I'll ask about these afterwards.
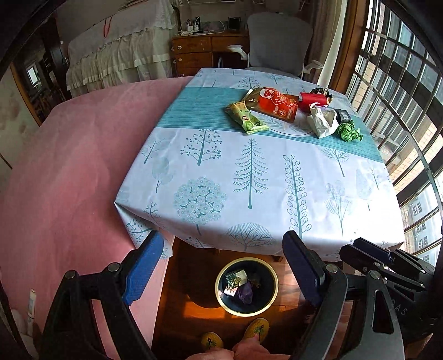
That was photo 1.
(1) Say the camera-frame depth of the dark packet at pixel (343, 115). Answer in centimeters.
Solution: 35.1
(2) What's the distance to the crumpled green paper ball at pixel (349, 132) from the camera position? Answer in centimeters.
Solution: 33.1
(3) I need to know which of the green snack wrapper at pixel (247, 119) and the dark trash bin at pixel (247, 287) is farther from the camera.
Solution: dark trash bin
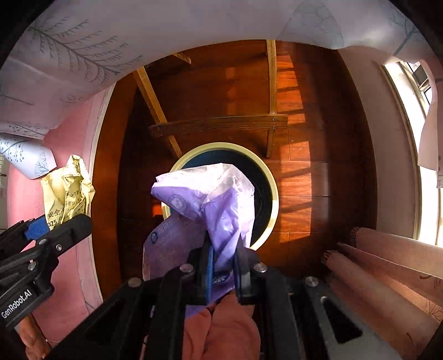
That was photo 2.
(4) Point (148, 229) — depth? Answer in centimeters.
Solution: 64.3
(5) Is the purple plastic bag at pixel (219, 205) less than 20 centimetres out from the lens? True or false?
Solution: True
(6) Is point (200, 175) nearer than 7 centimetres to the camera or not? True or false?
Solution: False
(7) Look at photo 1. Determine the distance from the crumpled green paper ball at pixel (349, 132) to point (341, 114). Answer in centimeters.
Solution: 6.1
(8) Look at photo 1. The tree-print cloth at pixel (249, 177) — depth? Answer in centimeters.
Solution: 30.3
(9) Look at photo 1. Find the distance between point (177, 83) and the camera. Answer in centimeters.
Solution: 79.1
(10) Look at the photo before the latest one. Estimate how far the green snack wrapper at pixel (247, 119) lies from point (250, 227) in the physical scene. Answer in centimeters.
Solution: 23.7
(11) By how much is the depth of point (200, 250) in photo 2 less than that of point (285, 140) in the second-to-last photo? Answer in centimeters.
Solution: 25.7
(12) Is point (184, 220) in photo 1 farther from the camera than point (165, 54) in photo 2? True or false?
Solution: True
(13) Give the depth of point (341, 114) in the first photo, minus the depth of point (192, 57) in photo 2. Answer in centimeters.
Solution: -31.9
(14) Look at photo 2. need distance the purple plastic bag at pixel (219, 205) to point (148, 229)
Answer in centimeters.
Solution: 63.4
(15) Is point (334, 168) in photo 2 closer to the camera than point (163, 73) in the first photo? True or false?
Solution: True
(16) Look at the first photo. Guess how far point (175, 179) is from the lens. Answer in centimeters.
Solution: 30.5
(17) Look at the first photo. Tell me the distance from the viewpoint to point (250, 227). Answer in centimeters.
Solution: 25.6
